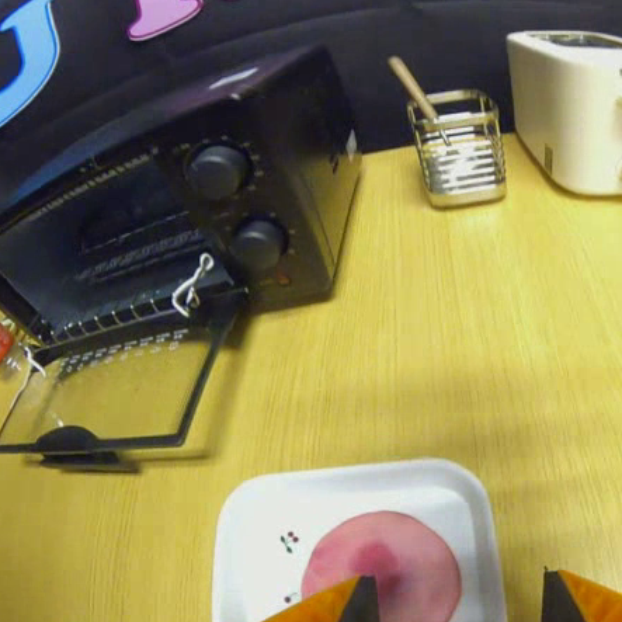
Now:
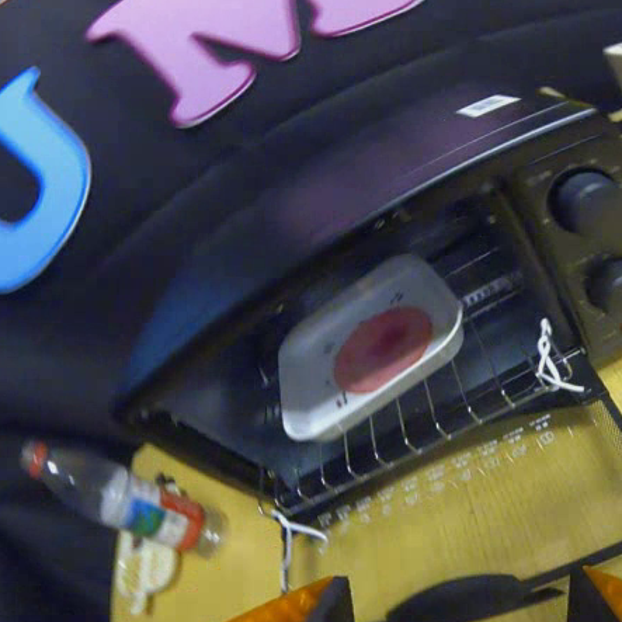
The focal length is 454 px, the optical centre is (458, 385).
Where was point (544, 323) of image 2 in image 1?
[203, 258]
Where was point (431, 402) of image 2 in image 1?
[140, 296]
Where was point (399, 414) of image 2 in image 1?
[122, 300]
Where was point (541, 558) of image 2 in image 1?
[142, 431]
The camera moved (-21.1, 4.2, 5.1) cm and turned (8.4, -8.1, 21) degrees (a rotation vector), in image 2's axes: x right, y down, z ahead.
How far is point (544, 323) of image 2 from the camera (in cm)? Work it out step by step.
Same point in image 1: (203, 258)
Lens distortion: too large to triangulate
Estimated depth ≈ 26.5 cm
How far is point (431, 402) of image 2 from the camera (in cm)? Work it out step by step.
Same point in image 1: (140, 296)
Lens distortion: too large to triangulate
Estimated depth ≈ 29.3 cm
